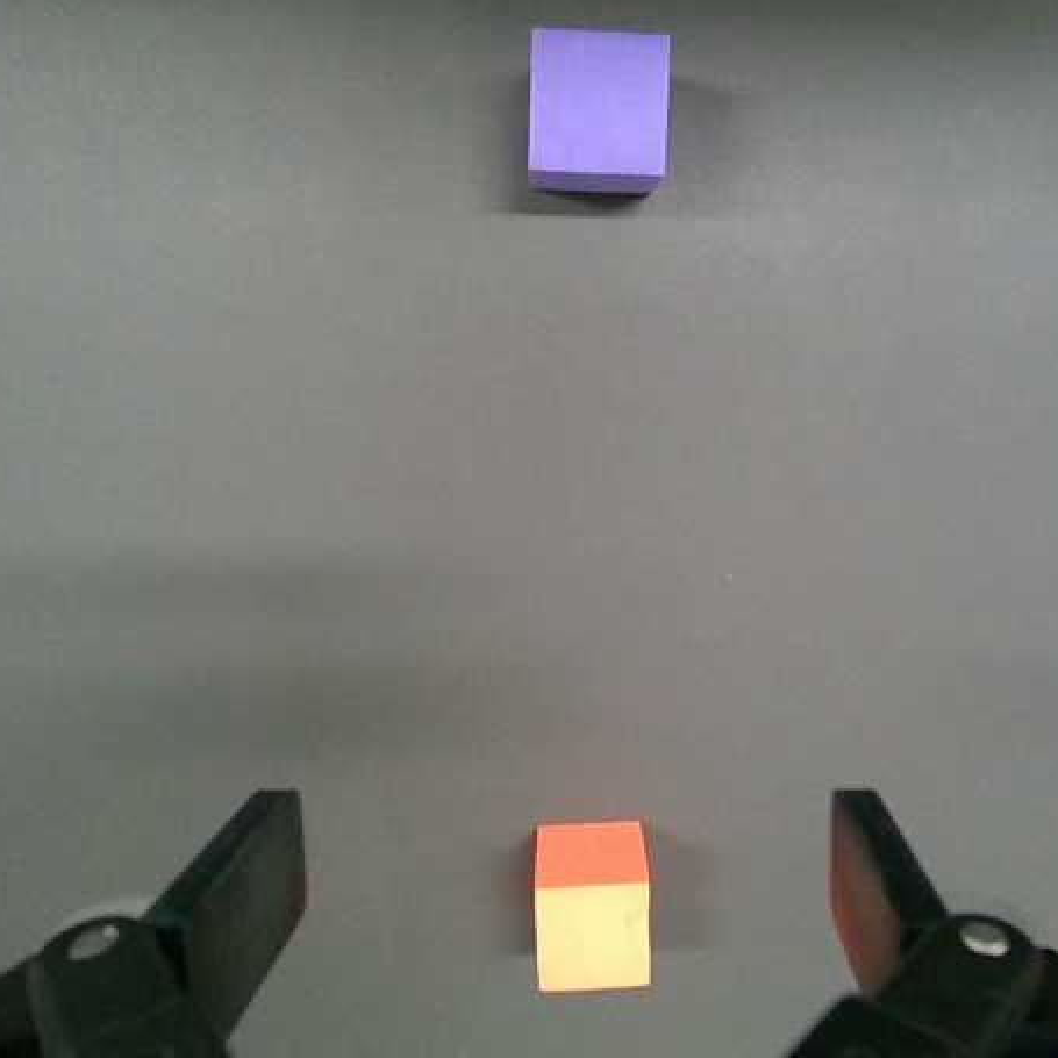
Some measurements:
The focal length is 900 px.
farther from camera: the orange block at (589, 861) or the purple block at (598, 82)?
The orange block
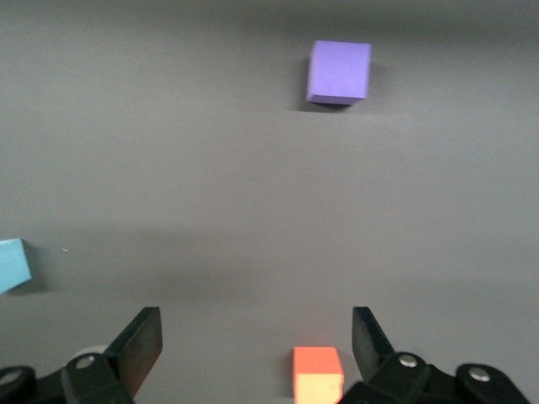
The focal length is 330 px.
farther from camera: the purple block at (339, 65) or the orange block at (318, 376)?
The orange block
